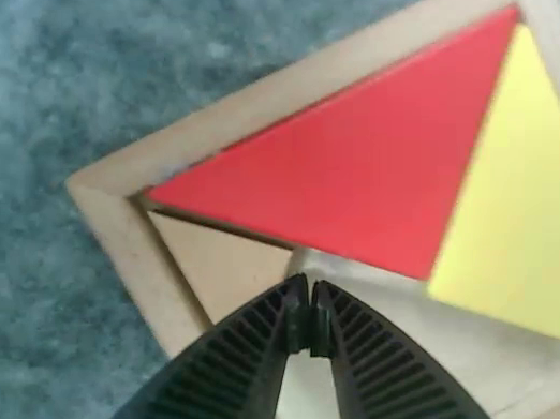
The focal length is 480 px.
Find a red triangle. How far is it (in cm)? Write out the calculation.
Pixel: (353, 178)
Endpoints: (330, 97), (420, 277)
Apparent span = √((420 - 330)² + (277 - 97)²) = 201 px
Physical span ≈ 5.0 cm
Distance = focal length · physical span / apparent span = 480 · 5.0 / 201 = 11.9 cm
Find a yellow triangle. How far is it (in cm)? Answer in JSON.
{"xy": [532, 257], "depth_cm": 12.5}
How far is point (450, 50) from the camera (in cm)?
11.7
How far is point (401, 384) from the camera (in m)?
0.090
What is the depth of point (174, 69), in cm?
11.5
